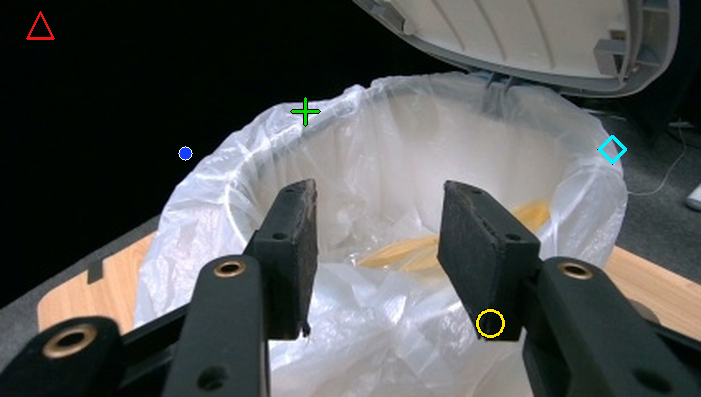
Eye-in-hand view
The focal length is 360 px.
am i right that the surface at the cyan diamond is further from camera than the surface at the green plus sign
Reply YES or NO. NO.
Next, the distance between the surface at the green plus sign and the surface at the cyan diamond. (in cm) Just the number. 20.2
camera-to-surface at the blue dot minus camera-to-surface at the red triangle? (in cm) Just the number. 38.1
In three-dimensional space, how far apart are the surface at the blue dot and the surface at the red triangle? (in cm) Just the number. 47.4
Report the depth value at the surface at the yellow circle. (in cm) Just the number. 8.0
